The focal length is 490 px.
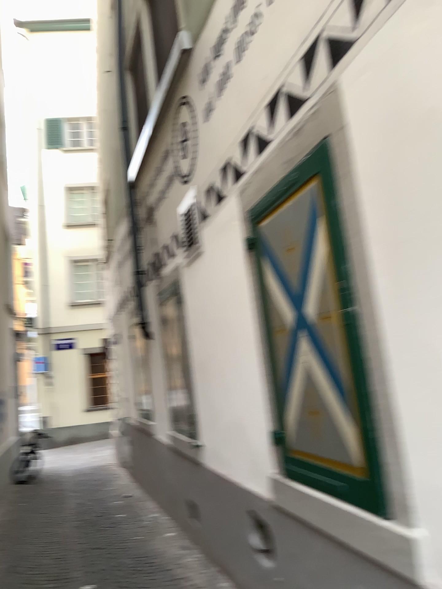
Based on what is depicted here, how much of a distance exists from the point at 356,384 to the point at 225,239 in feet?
5.28

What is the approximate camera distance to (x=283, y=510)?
2709mm

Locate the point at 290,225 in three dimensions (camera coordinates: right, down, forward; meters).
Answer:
(0.34, -0.33, 2.44)

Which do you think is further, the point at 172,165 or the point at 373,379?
the point at 172,165

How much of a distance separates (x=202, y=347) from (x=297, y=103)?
235 centimetres

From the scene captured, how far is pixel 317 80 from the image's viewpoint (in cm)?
206

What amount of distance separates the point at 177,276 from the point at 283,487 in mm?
2579

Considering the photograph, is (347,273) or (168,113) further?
(168,113)

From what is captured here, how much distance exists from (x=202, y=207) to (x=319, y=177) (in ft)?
5.99

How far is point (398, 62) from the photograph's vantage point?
159cm

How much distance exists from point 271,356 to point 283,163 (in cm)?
109

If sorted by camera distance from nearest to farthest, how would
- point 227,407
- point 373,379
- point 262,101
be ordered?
point 373,379, point 262,101, point 227,407

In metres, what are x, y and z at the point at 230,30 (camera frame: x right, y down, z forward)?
(0.05, -1.62, 3.03)

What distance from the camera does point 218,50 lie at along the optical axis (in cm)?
324

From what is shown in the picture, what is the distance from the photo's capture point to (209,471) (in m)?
4.16

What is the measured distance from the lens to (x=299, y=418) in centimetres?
248

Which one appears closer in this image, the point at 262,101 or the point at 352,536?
the point at 352,536

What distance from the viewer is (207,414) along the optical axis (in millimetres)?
4148

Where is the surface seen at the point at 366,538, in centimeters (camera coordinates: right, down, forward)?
(57, 97, 195)

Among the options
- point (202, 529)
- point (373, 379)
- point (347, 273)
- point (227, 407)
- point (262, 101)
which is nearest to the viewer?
point (373, 379)

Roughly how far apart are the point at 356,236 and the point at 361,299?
242 millimetres

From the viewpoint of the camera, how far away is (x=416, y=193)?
1.56 m

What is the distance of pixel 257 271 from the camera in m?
2.87
